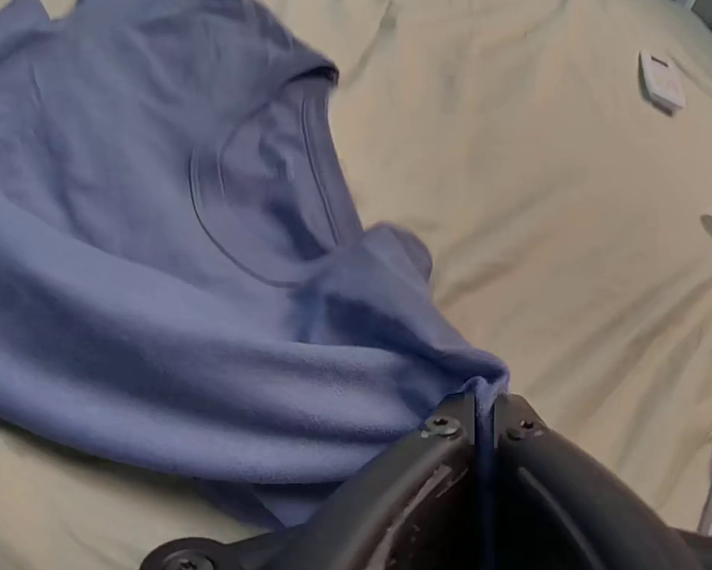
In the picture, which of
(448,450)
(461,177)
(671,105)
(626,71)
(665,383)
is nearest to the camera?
(448,450)

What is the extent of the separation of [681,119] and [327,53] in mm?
378

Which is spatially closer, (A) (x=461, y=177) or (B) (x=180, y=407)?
(B) (x=180, y=407)

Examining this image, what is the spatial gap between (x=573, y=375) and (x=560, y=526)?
153mm

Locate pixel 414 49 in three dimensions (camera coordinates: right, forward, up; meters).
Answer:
(0.042, 0.329, 0.205)

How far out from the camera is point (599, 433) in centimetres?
17.8

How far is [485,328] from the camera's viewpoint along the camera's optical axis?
0.205 m

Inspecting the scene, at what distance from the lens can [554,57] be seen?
1.165 feet

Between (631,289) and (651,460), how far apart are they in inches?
4.29

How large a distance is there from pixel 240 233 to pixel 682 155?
0.386 meters

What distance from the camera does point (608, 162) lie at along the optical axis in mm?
279

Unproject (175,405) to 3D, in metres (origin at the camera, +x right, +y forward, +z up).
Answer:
(-0.067, 0.144, -0.044)

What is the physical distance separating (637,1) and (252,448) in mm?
919

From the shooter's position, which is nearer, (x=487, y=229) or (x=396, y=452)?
(x=396, y=452)

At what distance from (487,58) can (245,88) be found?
0.223 m

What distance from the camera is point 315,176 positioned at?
0.231 m

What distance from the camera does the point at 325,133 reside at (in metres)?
0.252

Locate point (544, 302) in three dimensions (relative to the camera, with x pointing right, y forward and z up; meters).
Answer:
(0.102, 0.214, -0.011)

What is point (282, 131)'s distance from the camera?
0.810 feet

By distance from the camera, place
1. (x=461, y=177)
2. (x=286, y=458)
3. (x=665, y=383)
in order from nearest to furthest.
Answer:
1. (x=286, y=458)
2. (x=665, y=383)
3. (x=461, y=177)

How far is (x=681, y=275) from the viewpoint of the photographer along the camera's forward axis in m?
0.227

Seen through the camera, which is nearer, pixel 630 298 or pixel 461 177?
pixel 630 298

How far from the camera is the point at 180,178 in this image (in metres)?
0.223
